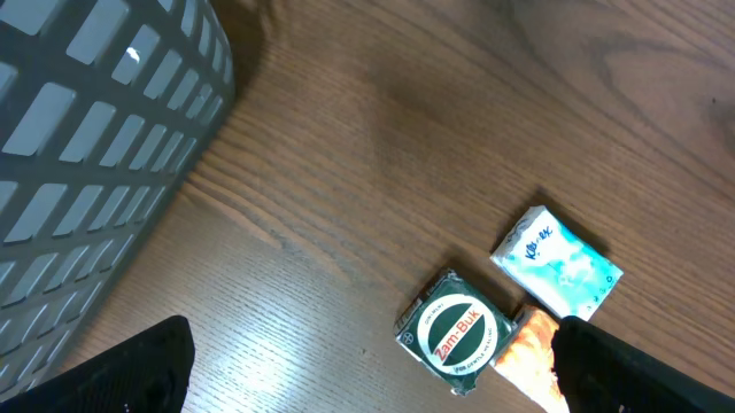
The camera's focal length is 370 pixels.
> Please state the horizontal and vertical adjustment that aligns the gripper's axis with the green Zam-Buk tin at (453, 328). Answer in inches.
It's 2.3 inches right and 4.7 inches down.
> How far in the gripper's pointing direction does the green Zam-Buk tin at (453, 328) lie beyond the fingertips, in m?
Something like 0.126 metres.
